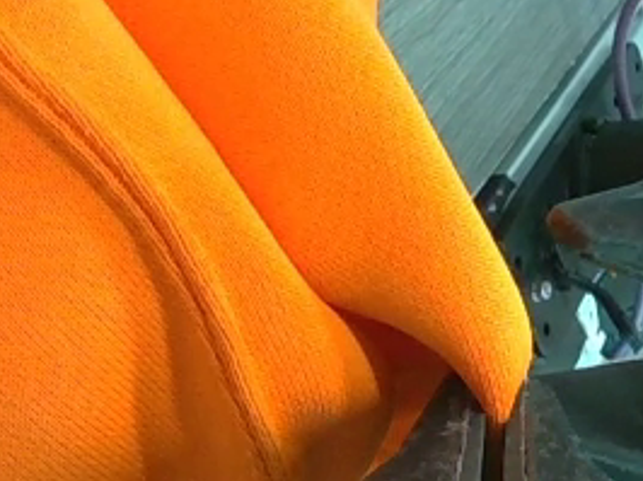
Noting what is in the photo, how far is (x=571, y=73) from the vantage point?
0.48 m

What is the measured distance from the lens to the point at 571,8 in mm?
483

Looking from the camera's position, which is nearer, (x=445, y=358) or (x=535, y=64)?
(x=445, y=358)

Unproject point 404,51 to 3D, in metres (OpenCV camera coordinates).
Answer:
(0.033, -0.073, 0.370)

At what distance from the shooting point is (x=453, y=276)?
119mm

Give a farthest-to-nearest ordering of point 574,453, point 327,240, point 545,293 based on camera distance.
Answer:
1. point 545,293
2. point 327,240
3. point 574,453

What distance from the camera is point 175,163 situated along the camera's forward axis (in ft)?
0.41

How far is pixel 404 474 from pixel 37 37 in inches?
2.80

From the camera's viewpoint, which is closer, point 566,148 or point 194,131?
point 194,131

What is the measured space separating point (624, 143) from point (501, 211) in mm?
74

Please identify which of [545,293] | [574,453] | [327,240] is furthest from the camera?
[545,293]

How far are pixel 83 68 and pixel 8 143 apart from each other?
1.3cm

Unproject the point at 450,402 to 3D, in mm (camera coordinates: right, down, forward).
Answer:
(17, 21, 123)

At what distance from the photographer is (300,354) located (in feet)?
0.40

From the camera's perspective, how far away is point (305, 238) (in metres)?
0.12

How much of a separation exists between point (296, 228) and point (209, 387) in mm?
23

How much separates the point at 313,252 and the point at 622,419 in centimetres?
10.4

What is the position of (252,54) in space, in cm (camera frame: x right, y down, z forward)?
(-0.8, -2.4, 12.6)

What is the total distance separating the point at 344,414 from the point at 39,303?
4.1 centimetres

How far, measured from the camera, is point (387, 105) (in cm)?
12.3

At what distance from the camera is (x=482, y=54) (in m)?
0.41

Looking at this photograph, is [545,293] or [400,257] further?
[545,293]

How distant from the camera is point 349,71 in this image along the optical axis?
124 mm
